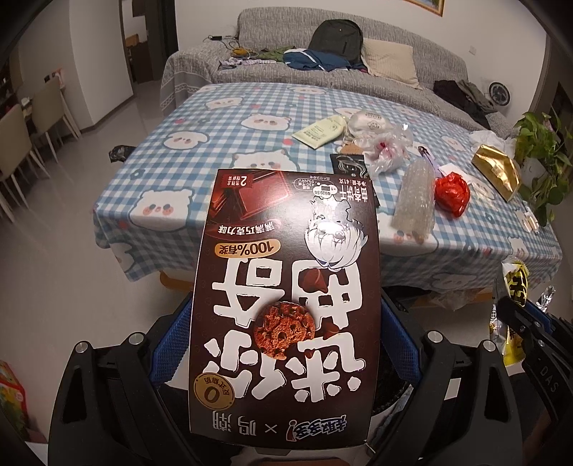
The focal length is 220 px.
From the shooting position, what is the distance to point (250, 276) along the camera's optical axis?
9.5 cm

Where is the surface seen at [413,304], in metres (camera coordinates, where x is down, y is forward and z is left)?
(0.169, 0.457, -0.316)

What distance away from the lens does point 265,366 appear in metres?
0.079

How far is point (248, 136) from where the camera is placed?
0.371 m

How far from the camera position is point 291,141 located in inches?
14.62

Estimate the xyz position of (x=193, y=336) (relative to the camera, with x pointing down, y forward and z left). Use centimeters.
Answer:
(4.4, 8.3, 3.9)

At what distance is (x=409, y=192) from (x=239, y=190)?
0.301 metres

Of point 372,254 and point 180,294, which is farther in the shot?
point 180,294

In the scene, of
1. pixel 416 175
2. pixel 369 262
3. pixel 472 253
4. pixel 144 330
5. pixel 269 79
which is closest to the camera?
pixel 369 262

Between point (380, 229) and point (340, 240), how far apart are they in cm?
19.6

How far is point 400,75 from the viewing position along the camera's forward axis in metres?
1.033

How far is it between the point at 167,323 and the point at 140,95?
11.012 feet

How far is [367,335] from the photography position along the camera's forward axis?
0.085 meters

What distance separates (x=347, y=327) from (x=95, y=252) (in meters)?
1.071

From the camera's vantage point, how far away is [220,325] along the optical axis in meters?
0.085

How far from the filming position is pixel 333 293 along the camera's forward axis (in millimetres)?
93

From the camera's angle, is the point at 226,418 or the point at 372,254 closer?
the point at 226,418

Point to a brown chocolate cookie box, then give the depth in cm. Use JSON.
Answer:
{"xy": [282, 286], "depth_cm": 9.3}
